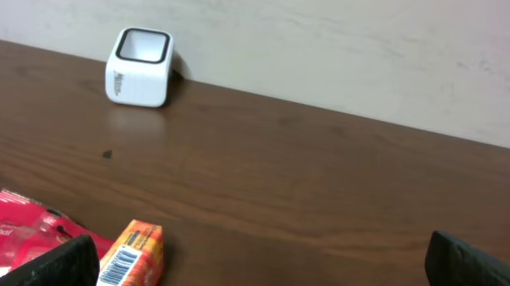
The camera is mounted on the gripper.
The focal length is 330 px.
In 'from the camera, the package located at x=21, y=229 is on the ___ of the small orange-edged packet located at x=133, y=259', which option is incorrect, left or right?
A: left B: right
B: right
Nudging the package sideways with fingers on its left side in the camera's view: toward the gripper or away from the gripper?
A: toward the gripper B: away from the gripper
A: toward the gripper
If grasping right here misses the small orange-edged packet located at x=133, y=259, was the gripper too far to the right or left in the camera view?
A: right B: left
A: right
